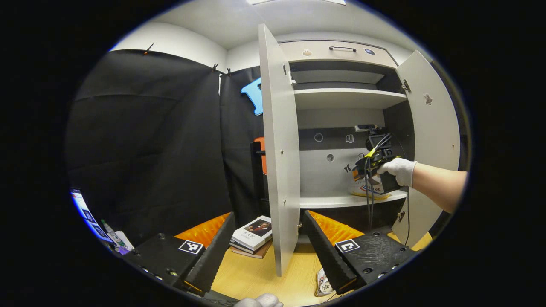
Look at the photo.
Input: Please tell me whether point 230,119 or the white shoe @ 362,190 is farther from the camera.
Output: point 230,119
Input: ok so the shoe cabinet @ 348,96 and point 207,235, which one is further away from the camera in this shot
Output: the shoe cabinet @ 348,96
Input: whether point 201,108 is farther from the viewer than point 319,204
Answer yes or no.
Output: yes
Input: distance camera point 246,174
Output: 0.908 m
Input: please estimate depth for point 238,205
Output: 0.948 m
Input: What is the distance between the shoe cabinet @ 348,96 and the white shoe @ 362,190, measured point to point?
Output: 0.381 m
